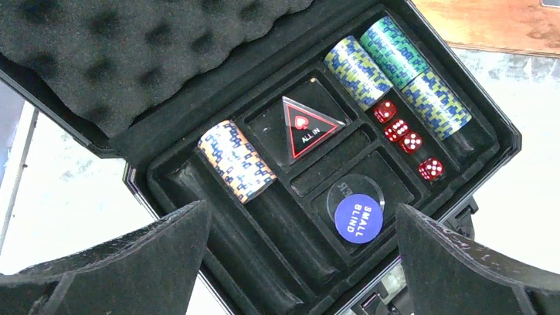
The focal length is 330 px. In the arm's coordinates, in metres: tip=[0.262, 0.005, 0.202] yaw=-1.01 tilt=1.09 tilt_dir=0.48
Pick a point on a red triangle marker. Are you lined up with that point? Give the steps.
Red triangle marker: at (312, 127)
Where the gripper would land if lowered vertically: (280, 225)
Error right in the image ≈ 0.029 m
Error up in the image ≈ 0.099 m
Image right, in the arm's axes = (cos(yaw), sin(yaw)) = (cos(-1.01), sin(-1.01)) = (0.532, -0.847)
Image up, in the arm's axes = (-sin(yaw), cos(yaw)) = (0.847, 0.532)
Move = error right * image right + error up * image up = 0.029 * (0.532, -0.847) + 0.099 * (0.847, 0.532) = (0.099, 0.028) m
New position = tip + move = (0.262, 0.005) + (0.099, 0.028) = (0.361, 0.033) m
Distance to move = sqrt(0.099^2 + 0.028^2) = 0.103 m
Lined up (within 0.02 m)? 0.103 >= 0.02, so no
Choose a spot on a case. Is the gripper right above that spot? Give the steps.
Case: at (287, 275)
Where the gripper would land if lowered vertically: (280, 225)
Error right in the image ≈ 0.008 m
Error up in the image ≈ -0.047 m
Image right, in the arm's axes = (cos(yaw), sin(yaw)) = (cos(-1.01), sin(-1.01)) = (0.532, -0.847)
Image up, in the arm's axes = (-sin(yaw), cos(yaw)) = (0.847, 0.532)
Move = error right * image right + error up * image up = 0.008 * (0.532, -0.847) + (-0.047) * (0.847, 0.532) = (-0.036, -0.032) m
New position = tip + move = (0.262, 0.005) + (-0.036, -0.032) = (0.226, -0.027) m
Distance to move = sqrt((-0.036)^2 + (-0.032)^2) = 0.048 m
Lined up (within 0.02 m)? 0.048 >= 0.02, so no
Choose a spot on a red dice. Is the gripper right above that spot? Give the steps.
Red dice: at (385, 110)
Where the gripper would land if lowered vertically: (280, 225)
Error right in the image ≈ 0.102 m
Error up in the image ≈ 0.117 m
Image right, in the arm's axes = (cos(yaw), sin(yaw)) = (cos(-1.01), sin(-1.01)) = (0.532, -0.847)
Image up, in the arm's axes = (-sin(yaw), cos(yaw)) = (0.847, 0.532)
Move = error right * image right + error up * image up = 0.102 * (0.532, -0.847) + 0.117 * (0.847, 0.532) = (0.153, -0.024) m
New position = tip + move = (0.262, 0.005) + (0.153, -0.024) = (0.415, -0.019) m
Distance to move = sqrt(0.153^2 + (-0.024)^2) = 0.155 m
Lined up (within 0.02 m)? 0.155 >= 0.02, so no
